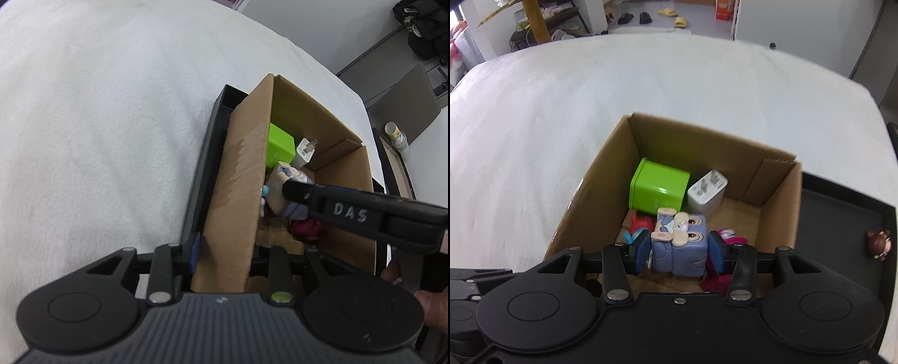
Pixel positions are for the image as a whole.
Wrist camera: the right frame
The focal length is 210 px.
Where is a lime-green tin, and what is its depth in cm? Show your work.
Location: (659, 187)
Edge pixels: (630, 182), (684, 197)
Apparent size = √((684 - 630)² + (197 - 182)²) = 56 px
Actual size ≈ 5.0 cm
Distance = focal length · actual size / apparent size = 210 · 5.0 / 56 = 18.8 cm
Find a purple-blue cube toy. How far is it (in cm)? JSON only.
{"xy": [680, 252], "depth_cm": 12.4}
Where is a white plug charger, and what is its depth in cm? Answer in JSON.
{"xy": [708, 191], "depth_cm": 18.9}
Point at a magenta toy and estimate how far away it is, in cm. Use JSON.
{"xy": [723, 280], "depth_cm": 15.1}
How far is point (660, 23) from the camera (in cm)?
140.5
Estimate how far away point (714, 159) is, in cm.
18.6
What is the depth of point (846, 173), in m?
0.258
